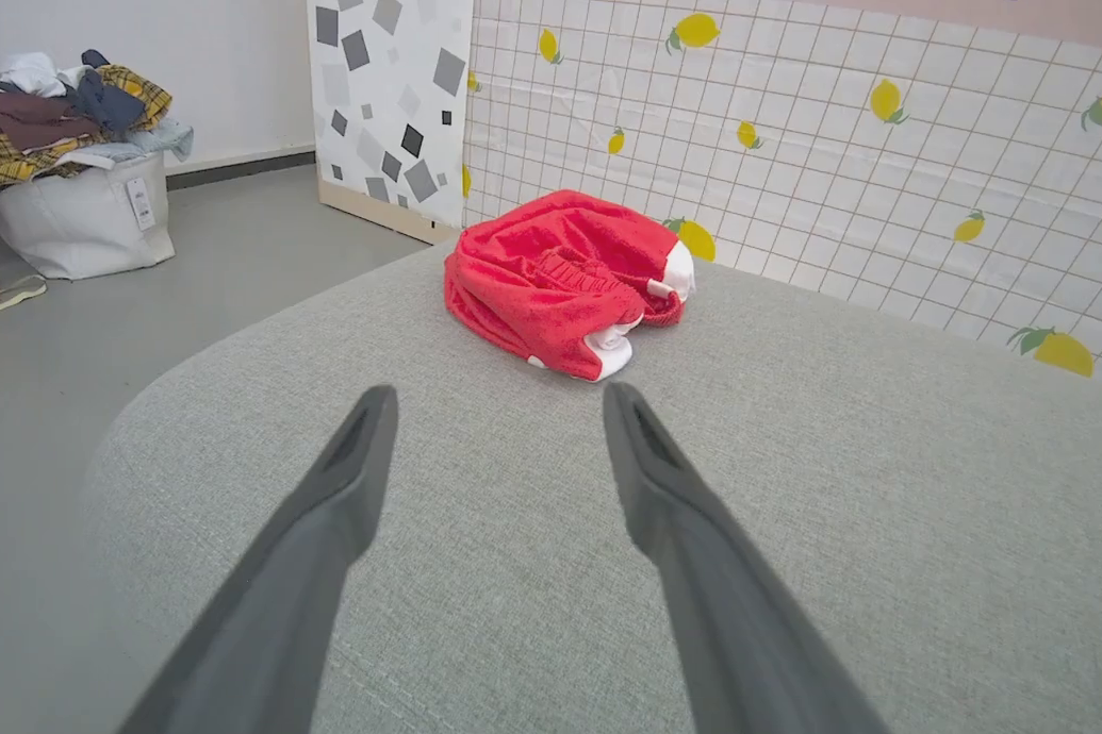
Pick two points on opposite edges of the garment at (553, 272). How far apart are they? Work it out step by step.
Real size ≈ 14.7 cm
Edges: (467, 229), (659, 325)
Apparent size = √((659 − 467)² + (325 − 229)²) = 215 px
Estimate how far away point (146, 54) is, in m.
1.222
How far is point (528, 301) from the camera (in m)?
0.293
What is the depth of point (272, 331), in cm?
36.1
